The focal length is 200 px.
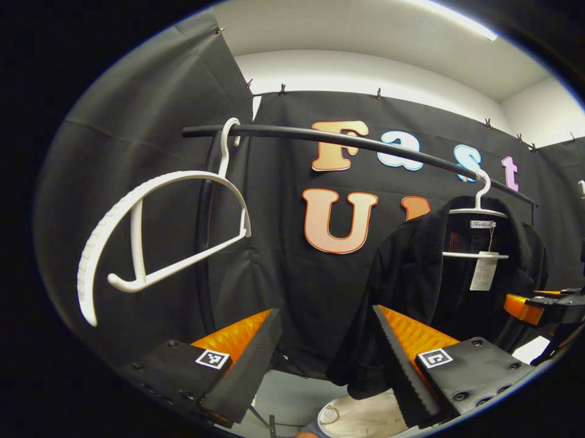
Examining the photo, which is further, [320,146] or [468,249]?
[320,146]

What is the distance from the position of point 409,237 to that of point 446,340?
302 mm

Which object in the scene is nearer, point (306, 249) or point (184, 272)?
point (184, 272)

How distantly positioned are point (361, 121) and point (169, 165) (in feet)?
3.10

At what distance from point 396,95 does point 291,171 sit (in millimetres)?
901

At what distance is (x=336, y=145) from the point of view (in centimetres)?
88.3

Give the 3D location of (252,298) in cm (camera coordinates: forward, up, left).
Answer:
(88.3, -44.5, 21.2)

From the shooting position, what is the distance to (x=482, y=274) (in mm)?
232

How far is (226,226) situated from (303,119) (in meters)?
0.76

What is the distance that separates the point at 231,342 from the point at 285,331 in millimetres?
1102

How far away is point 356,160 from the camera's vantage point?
2.819 ft

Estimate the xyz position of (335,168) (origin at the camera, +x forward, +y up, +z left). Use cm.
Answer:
(87.5, 27.5, -19.6)

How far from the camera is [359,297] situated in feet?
2.79

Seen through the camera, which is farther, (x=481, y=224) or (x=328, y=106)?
(x=328, y=106)

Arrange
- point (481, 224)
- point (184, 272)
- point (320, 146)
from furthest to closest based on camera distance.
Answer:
point (320, 146) > point (184, 272) > point (481, 224)

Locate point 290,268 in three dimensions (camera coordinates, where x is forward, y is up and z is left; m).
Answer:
(0.948, -0.281, 0.016)

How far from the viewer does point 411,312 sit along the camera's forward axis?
0.905ft

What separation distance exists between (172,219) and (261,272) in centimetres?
54.1

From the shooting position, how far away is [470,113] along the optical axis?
0.70 meters

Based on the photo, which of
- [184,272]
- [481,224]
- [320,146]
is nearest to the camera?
[481,224]

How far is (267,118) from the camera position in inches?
39.23

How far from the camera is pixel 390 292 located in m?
0.32

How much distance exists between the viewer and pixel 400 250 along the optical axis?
0.33m
